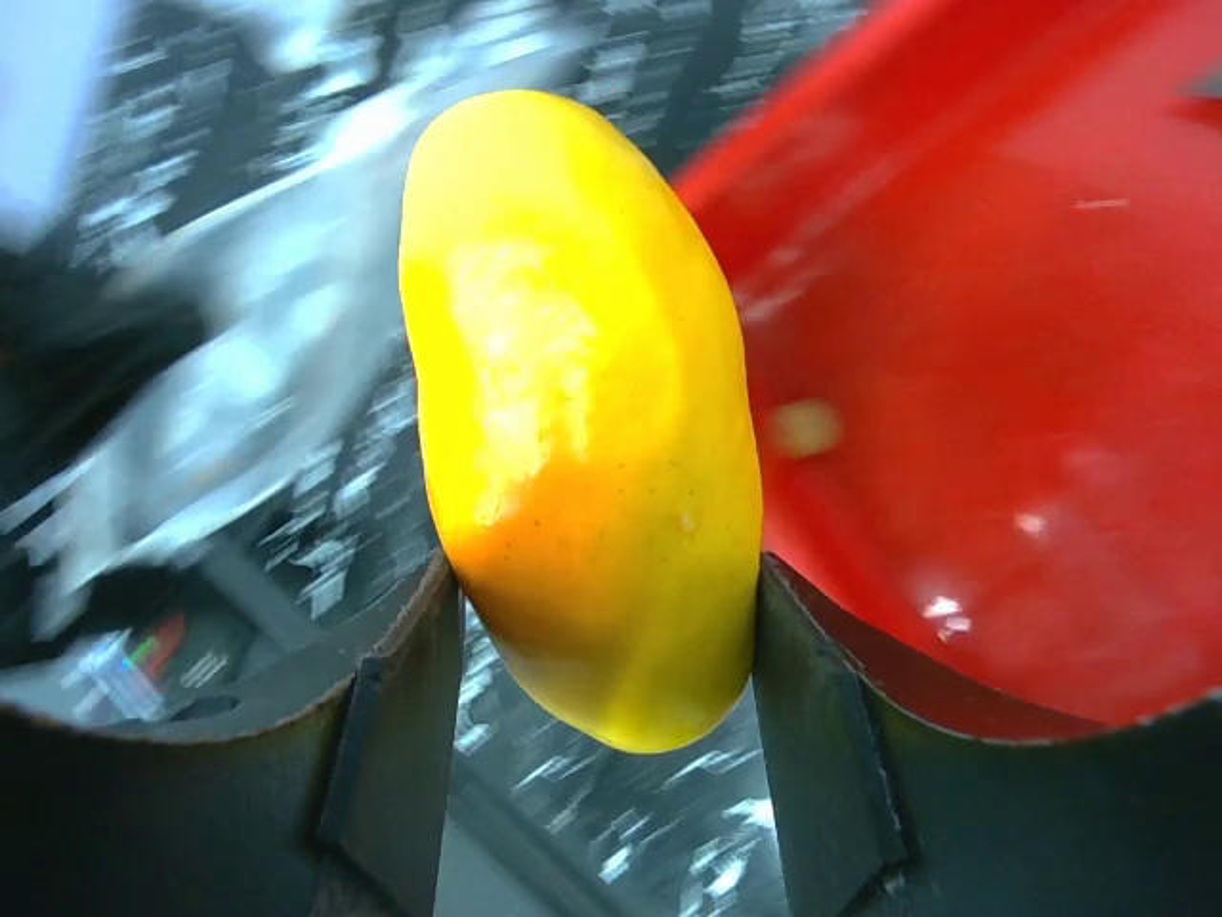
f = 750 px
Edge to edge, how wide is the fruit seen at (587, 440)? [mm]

54 mm

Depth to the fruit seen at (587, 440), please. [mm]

110 mm

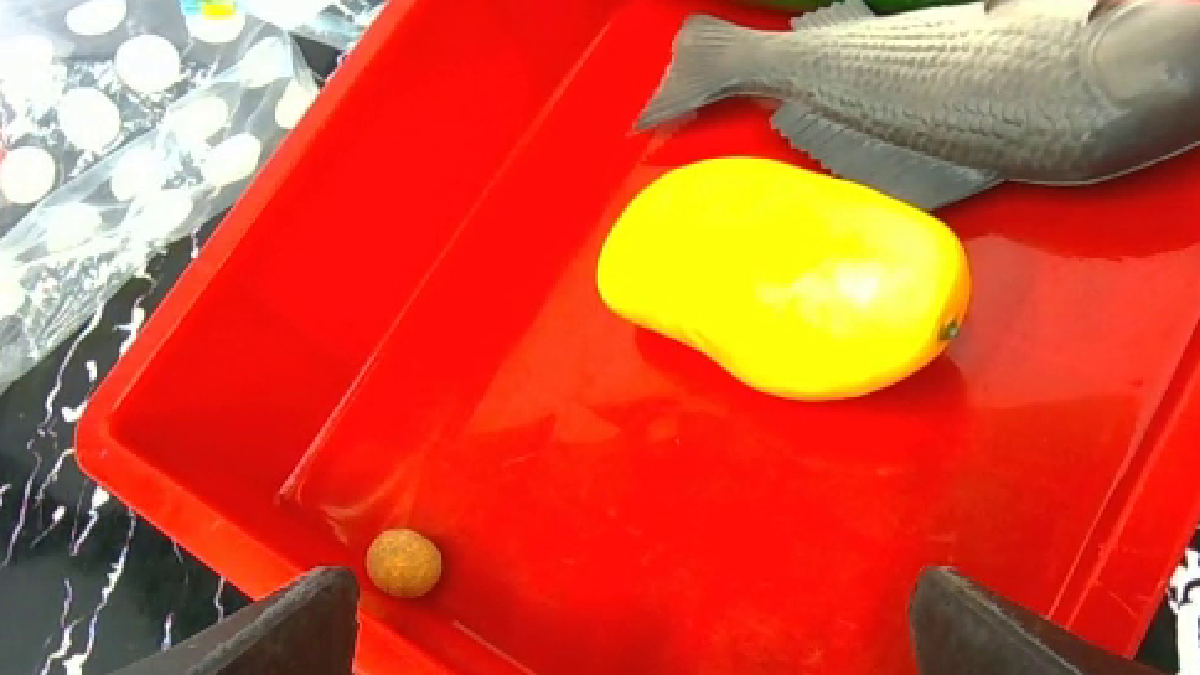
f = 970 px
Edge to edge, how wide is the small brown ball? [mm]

23 mm

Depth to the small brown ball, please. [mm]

311 mm

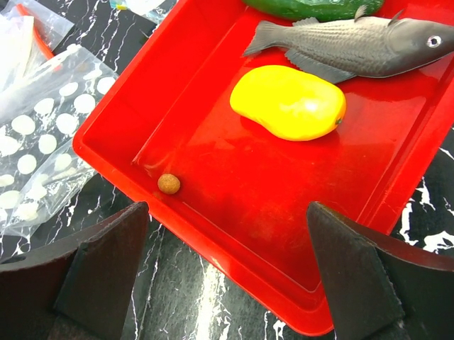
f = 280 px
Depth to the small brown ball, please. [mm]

299 mm

